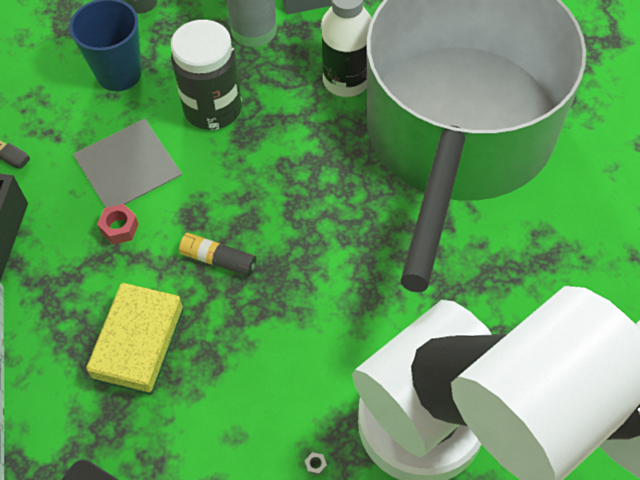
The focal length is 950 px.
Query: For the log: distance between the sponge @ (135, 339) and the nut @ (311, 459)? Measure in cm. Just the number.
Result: 18.4
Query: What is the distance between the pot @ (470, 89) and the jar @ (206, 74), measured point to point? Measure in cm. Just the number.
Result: 27.9
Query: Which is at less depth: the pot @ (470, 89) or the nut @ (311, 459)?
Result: nut
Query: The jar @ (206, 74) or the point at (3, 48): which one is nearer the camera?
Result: jar @ (206, 74)
